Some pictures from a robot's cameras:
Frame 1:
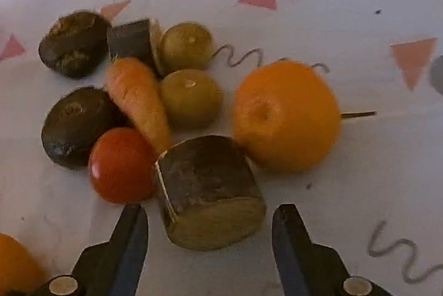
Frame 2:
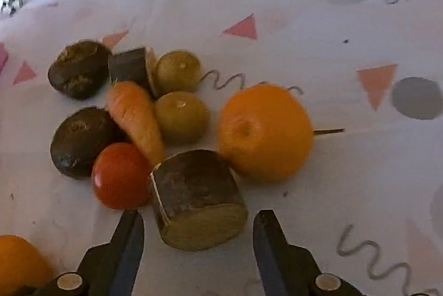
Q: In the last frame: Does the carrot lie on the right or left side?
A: left
